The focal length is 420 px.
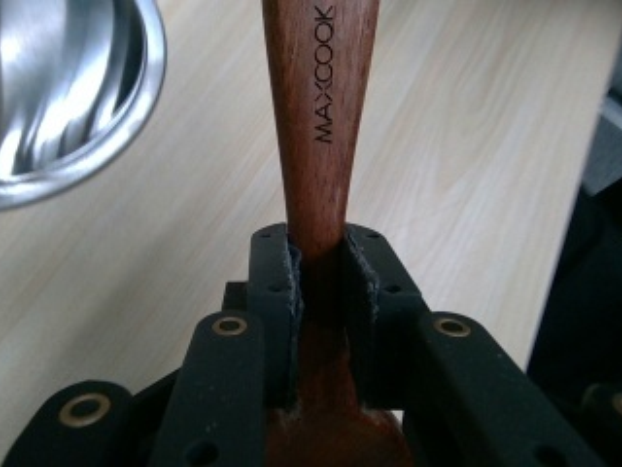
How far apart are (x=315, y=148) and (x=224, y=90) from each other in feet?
0.397

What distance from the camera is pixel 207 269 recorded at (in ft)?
0.537

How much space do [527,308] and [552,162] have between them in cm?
8.5

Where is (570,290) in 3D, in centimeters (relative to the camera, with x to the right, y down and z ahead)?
(18.6, 4.1, 31.7)

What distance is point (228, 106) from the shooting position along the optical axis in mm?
187

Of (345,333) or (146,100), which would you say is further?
(146,100)

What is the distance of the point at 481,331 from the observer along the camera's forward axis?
0.072 m

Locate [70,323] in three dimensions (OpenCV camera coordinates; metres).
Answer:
(-0.086, 0.032, 0.144)

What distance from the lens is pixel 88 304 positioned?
0.483 feet

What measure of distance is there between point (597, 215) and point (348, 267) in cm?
33.6

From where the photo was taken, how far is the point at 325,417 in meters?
0.091

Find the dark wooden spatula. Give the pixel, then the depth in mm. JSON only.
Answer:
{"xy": [317, 125], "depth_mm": 82}

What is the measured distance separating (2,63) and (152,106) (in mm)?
57

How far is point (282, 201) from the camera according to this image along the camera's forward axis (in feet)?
0.597

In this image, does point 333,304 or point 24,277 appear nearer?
point 333,304

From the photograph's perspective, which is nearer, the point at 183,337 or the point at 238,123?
the point at 183,337

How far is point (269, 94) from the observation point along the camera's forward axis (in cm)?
19.4

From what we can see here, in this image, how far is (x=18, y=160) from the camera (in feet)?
0.486
